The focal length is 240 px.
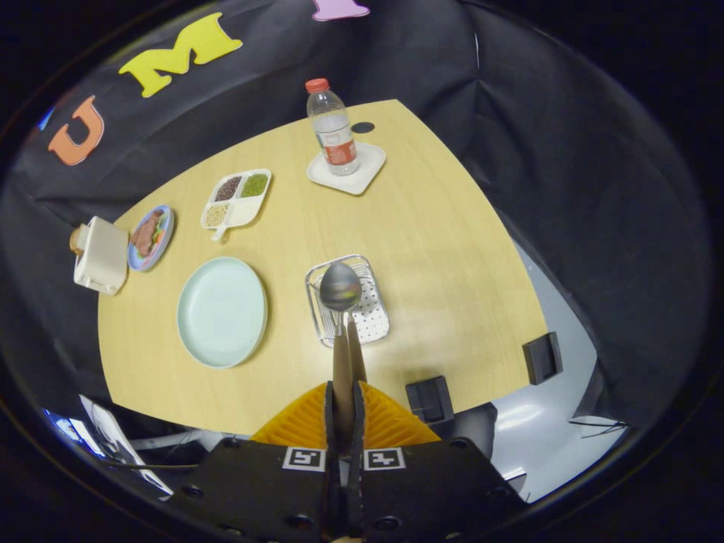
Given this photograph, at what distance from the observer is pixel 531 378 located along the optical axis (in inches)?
9.56

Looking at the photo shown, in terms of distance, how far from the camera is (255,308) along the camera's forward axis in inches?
13.90

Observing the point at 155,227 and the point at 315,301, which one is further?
the point at 155,227

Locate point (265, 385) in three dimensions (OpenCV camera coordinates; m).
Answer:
(-0.146, 0.199, 0.310)

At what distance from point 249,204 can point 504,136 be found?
84.0 centimetres

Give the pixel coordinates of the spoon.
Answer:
(340,302)

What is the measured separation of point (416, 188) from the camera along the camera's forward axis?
402mm

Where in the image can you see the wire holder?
(375, 313)

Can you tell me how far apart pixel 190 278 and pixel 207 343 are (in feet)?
0.466

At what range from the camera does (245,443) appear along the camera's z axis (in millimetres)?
57

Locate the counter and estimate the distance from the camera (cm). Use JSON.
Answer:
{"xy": [452, 249], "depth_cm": 35.0}

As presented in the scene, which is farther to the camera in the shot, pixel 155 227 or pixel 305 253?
pixel 155 227

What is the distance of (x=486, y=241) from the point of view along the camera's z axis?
345 millimetres

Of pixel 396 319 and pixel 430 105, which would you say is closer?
pixel 396 319

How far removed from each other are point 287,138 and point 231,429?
29.84 inches

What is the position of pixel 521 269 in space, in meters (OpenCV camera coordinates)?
(0.248, -0.005, 0.319)

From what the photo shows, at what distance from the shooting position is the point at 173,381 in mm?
325

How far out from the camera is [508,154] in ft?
2.160

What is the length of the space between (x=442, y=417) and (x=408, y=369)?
9.2 centimetres

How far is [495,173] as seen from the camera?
0.799 metres
